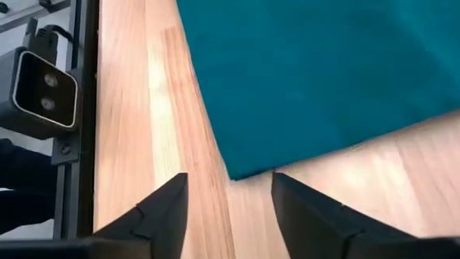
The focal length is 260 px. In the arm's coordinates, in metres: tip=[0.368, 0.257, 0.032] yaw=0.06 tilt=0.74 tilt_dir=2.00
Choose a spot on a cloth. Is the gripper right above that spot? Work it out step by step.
Cloth: at (325, 72)
Where the gripper would land: (252, 198)
Offset right in the picture ≈ 0.049 m
Offset up in the picture ≈ 0.075 m
Picture right, in the arm's axes = (cos(yaw), sin(yaw)) = (cos(0.06), sin(0.06)) = (0.998, 0.060)
Picture up, in the arm's axes = (-sin(yaw), cos(yaw)) = (-0.060, 0.998)
Move = offset right · picture right + offset up · picture up = 0.049 · (0.998, 0.060) + 0.075 · (-0.060, 0.998) = (0.044, 0.078) m
Target = tip + move = (0.368, 0.257) + (0.044, 0.078) = (0.412, 0.335) m
Length of the move = √(0.044² + 0.078²) = 0.090 m
Lined up (within 0.02 m)? 0.090 ≥ 0.02, so no
